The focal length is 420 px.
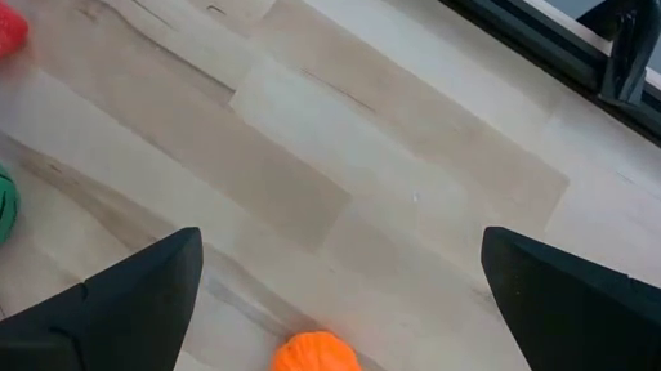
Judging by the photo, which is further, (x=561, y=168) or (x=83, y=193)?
(x=561, y=168)

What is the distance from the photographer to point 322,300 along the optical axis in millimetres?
254

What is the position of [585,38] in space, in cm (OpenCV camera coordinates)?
(16.2, -9.4, 26.7)

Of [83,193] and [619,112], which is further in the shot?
[619,112]

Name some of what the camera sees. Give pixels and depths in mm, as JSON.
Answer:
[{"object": "orange fruit", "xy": [317, 369], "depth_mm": 219}]

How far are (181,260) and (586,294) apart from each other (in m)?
0.079

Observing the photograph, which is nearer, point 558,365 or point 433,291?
point 558,365

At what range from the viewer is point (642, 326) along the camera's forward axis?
6.7 centimetres

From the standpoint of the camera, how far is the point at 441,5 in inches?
10.92

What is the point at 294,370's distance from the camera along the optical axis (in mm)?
218

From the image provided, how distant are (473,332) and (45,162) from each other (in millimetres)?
280

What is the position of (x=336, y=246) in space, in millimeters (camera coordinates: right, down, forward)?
(4, 37, 258)

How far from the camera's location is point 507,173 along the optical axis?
0.270m

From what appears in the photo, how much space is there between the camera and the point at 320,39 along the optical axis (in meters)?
0.269

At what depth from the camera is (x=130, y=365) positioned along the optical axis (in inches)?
2.74

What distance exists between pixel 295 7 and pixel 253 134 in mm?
89

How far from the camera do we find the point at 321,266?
0.256 meters

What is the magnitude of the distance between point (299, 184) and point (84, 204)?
0.429 feet
